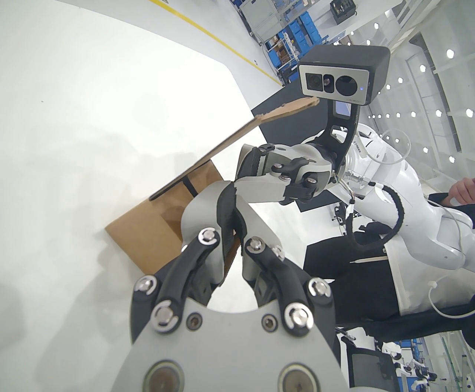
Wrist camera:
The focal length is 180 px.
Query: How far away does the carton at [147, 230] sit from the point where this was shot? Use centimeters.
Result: 15.0 cm
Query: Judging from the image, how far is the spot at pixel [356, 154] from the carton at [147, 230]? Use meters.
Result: 0.263 m
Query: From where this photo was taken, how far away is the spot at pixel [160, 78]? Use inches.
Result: 10.9 in
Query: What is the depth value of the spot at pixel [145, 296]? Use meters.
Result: 0.065 m
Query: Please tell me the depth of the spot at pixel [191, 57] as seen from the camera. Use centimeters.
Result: 37.2 cm
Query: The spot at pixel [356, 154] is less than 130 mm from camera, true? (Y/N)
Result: N
